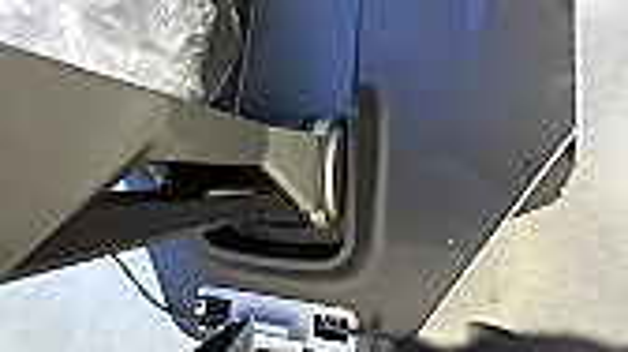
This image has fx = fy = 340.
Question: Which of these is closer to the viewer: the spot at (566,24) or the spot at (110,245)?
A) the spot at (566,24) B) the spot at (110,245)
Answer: B

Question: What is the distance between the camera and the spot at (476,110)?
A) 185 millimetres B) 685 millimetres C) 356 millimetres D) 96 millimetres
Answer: C

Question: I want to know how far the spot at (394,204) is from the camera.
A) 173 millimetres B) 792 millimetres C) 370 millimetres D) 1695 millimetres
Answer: C

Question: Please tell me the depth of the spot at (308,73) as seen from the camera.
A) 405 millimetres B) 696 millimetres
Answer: A

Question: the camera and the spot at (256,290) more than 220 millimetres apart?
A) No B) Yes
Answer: B

